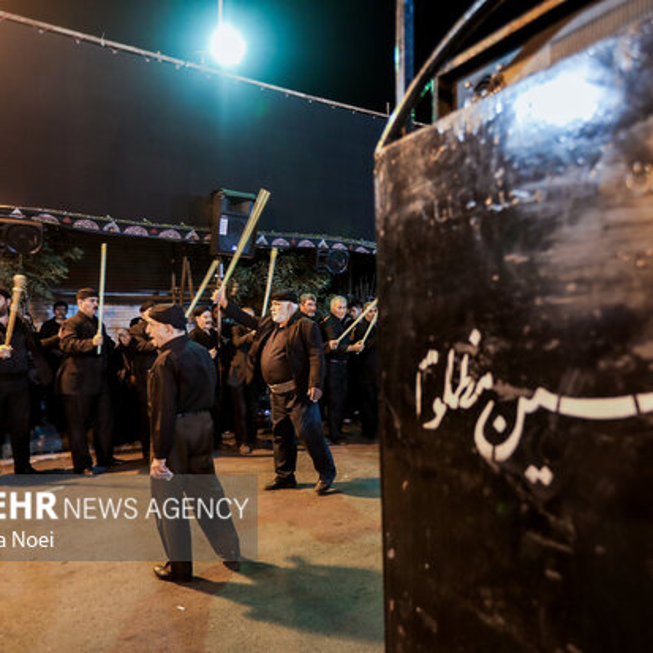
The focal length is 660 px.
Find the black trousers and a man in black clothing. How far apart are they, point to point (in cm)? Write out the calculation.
Black trousers: at (195, 489), depth ≈ 404.4 cm
Man in black clothing: at (184, 443), depth ≈ 401.9 cm
Gap across the image ≈ 29.4 cm
Depth gap = 404.4 − 401.9 = 2.5 cm
Distance = √(gap across the image² + depth gap²) = √(29.4² + 2.5²) = 29.5 cm
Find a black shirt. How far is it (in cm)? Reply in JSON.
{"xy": [177, 389], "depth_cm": 397.4}
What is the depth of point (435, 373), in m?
1.779
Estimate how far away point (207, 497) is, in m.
4.092
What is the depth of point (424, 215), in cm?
179.4
